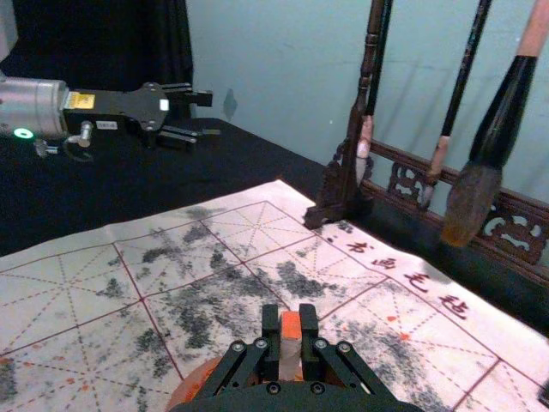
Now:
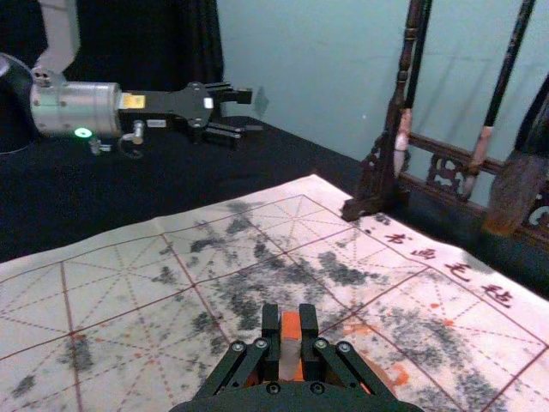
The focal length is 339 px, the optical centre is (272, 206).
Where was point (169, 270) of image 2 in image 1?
[116, 283]
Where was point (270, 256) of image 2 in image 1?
[227, 266]
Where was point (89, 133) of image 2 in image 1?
[30, 134]
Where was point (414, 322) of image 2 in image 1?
[370, 337]
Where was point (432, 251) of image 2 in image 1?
[393, 261]
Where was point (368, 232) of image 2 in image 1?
[330, 240]
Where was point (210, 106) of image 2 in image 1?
[166, 108]
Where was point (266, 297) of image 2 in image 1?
[218, 311]
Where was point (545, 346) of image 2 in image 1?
[498, 358]
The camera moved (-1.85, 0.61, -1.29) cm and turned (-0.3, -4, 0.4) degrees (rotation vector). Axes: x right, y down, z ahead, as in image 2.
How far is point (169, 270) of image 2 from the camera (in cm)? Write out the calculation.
In image 1: (116, 283)
Lens distortion: small
Corrected for the turn = (116, 283) rotated by (0.3, 4, -0.4) degrees = (145, 280)
Disparity in x = 145 - 169 = -24 px
Pixels from centre = 145 - 272 = -127 px
Depth = (focal length × move right - pixels from centre × move ahead) / disparity = (339 × (-1.85) - (-127) × (-1.29)) / (-24) = (-627.15 - 163.83) / (-24) = -790.98 / (-24) = 33.0 cm
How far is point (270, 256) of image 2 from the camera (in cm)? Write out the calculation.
In image 1: (227, 266)
Lens distortion: small
Corrected for the turn = (227, 266) rotated by (0.3, 4, -0.4) degrees = (251, 264)
Disparity in x = 251 - 270 = -19 px
Pixels from centre = 251 - 272 = -21 px
Depth = (focal length × move right - pixels from centre × move ahead) / disparity = (339 × (-1.85) - (-21) × (-1.29)) / (-19) = (-627.15 - 27.09) / (-19) = -654.24 / (-19) = 34.4 cm
